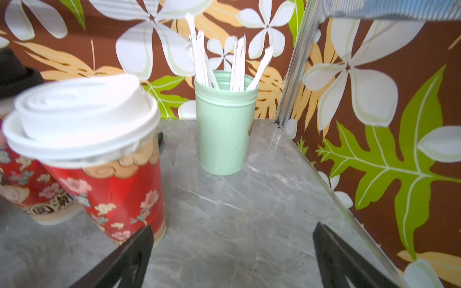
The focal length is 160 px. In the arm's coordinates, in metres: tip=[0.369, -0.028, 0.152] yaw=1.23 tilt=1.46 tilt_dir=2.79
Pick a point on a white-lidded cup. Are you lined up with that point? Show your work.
White-lidded cup: at (99, 154)
Going straight down, the gripper lands: below the image
Error right in the image ~ -0.086 m
Error up in the image ~ 0.029 m
Image right, in the arm's axes = (cos(yaw), sin(yaw)) = (cos(1.23), sin(1.23)) = (0.334, 0.942)
Image up, in the arm's axes = (-sin(yaw), cos(yaw)) = (-0.942, 0.334)
Move = error right * image right + error up * image up = -0.086 * (0.334, 0.942) + 0.029 * (-0.942, 0.334) = (-0.056, -0.071) m
New position = tip + move = (0.369, -0.028) + (-0.056, -0.071) = (0.313, -0.099) m
Length of the move = sqrt((-0.056)**2 + (-0.071)**2) = 0.090 m
Lined up (within 0.02 m)? 0.090 >= 0.02, so no
